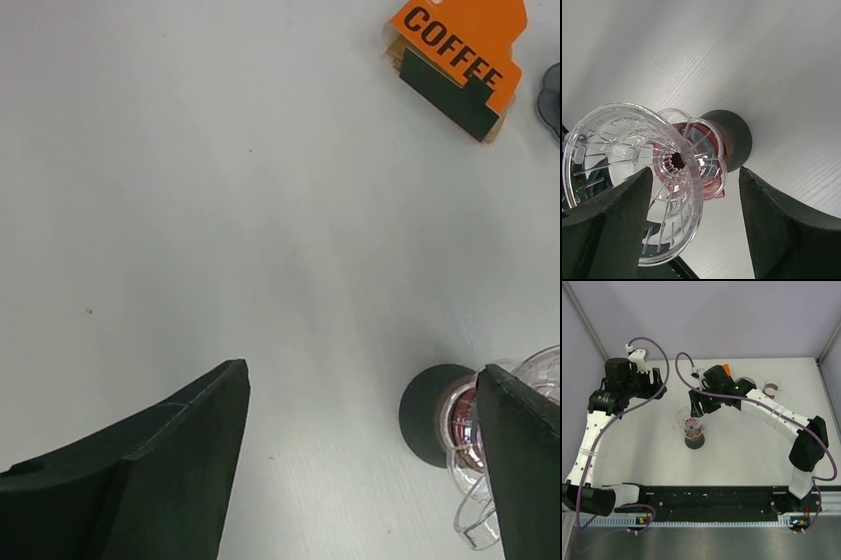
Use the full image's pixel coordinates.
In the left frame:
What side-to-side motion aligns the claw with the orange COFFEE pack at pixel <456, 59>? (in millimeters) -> 83 mm to the right, approximately.
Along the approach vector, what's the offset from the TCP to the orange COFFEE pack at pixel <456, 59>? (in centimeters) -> That'd be 37.0 cm.
